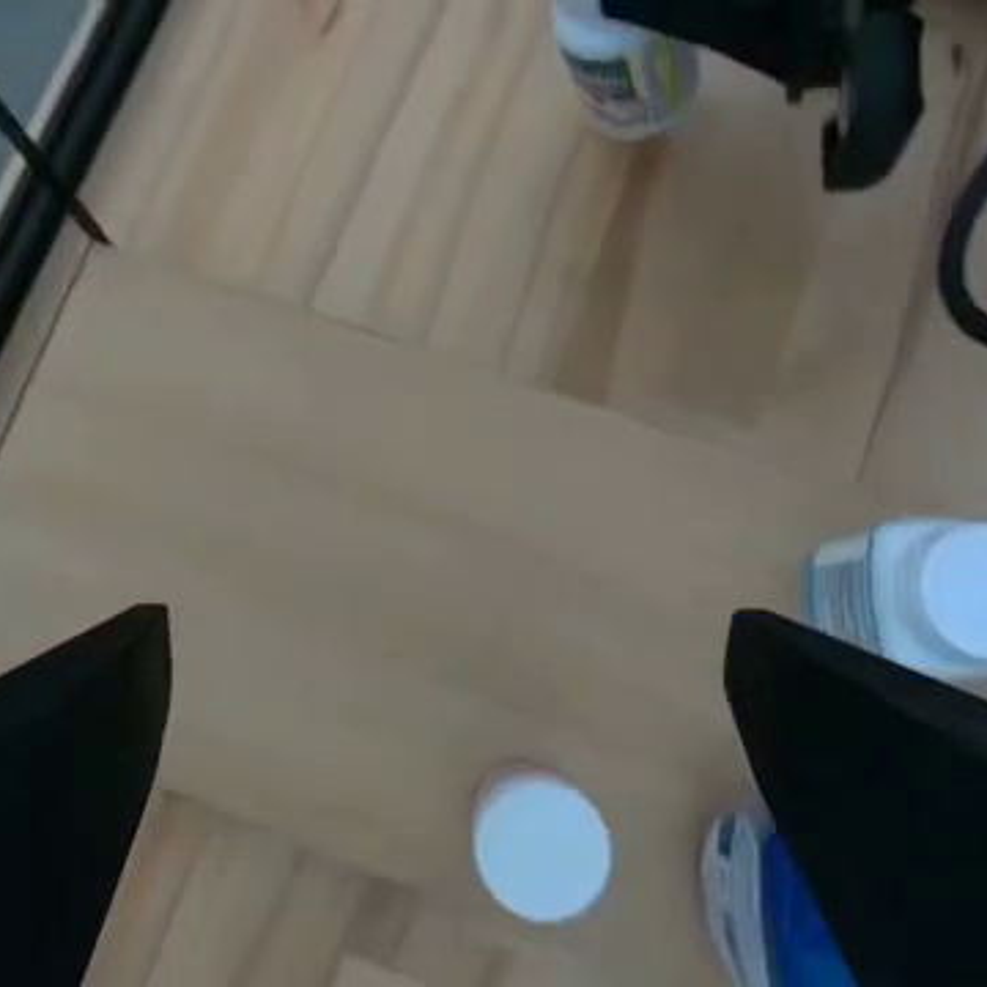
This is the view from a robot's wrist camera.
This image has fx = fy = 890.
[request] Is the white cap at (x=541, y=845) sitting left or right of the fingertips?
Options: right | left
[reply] right
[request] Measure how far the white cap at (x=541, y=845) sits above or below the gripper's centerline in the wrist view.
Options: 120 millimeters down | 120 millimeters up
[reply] 120 millimeters down
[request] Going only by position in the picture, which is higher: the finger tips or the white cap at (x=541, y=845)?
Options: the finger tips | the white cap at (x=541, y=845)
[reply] the finger tips
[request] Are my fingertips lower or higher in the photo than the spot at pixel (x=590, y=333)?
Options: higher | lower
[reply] lower
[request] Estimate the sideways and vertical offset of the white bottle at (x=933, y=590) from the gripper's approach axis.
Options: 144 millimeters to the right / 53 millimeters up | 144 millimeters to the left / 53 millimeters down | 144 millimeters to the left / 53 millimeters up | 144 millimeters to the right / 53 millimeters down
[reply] 144 millimeters to the right / 53 millimeters down
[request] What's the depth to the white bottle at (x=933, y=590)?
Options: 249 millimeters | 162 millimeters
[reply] 249 millimeters
